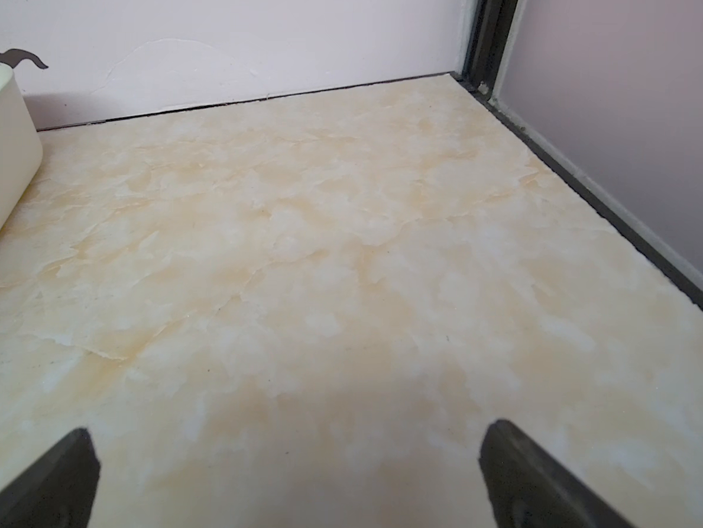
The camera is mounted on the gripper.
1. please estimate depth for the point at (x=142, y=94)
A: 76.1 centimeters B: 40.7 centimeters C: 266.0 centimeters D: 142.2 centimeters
B
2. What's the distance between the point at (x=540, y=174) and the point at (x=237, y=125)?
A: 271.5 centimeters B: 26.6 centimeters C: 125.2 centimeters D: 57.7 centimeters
B
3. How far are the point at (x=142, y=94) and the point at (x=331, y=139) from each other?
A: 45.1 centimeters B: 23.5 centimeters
B
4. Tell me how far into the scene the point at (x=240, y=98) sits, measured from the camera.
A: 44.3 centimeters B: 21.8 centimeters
A
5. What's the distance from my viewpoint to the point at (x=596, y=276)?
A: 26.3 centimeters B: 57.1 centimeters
A
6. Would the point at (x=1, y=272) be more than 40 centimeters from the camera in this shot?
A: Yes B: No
B
